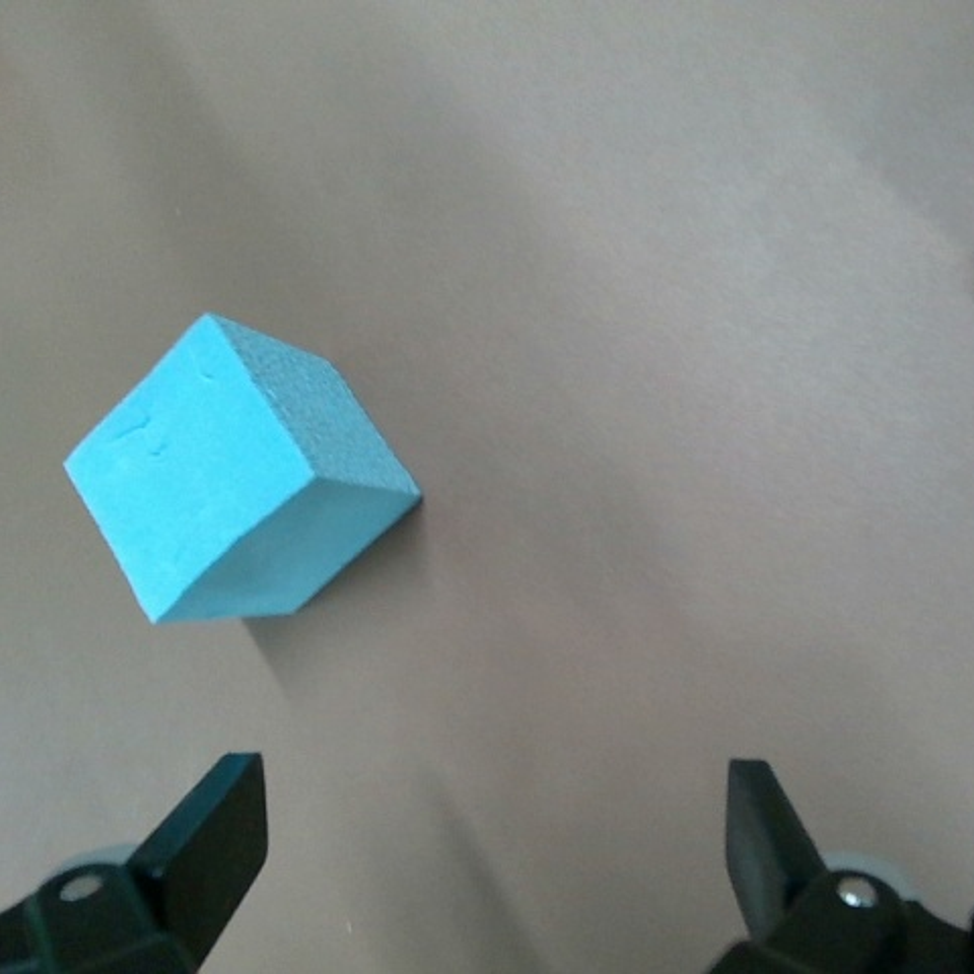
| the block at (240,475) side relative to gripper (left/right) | left |
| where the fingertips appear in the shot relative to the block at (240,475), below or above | below |
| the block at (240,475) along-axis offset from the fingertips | 1.9 inches |
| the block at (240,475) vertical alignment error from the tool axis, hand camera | up: 2.3 inches |
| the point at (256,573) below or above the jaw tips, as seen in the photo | above |
